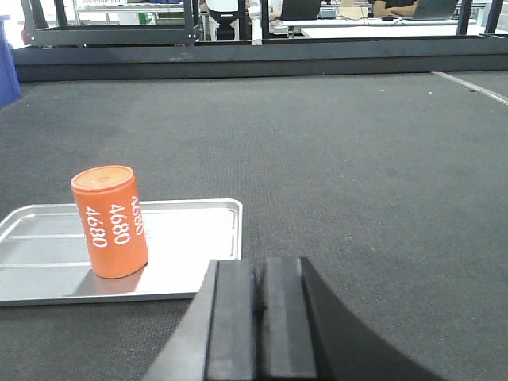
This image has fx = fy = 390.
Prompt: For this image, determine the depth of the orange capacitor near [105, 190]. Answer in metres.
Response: 0.289 metres or so.

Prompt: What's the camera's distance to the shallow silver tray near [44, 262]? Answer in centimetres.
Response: 33.8 centimetres from the camera.

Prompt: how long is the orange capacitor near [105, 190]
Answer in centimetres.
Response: Around 8.9 centimetres long.

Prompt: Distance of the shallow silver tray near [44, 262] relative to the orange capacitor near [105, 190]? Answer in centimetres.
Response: Approximately 10.5 centimetres.

